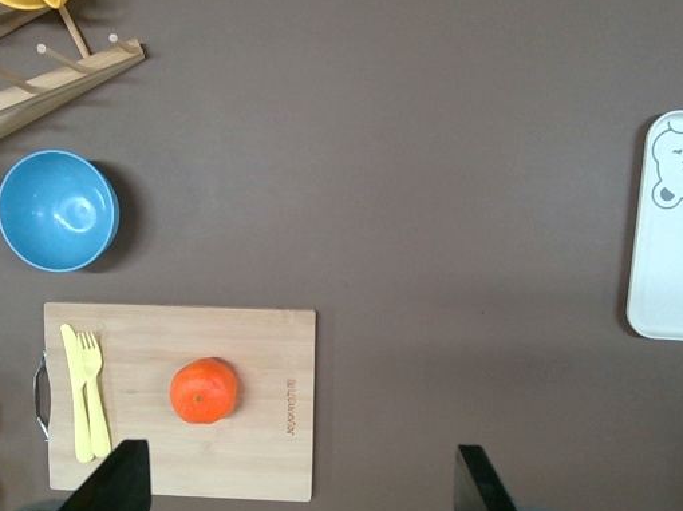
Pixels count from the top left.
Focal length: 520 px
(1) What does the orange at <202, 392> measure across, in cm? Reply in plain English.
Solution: In reality, the orange at <202, 392> is 7.4 centimetres wide.
